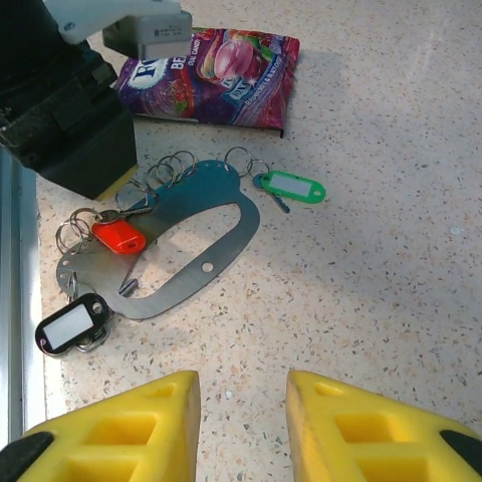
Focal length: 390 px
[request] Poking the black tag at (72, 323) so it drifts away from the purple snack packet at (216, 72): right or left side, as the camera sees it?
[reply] Right.
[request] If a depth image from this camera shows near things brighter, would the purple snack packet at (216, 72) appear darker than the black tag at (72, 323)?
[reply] Yes.
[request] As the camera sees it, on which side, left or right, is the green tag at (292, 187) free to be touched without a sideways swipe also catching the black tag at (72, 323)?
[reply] Right.
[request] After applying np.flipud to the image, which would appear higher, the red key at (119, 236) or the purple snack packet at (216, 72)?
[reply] The red key.
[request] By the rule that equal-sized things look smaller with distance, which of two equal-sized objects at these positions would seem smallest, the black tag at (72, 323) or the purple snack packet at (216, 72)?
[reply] The purple snack packet.
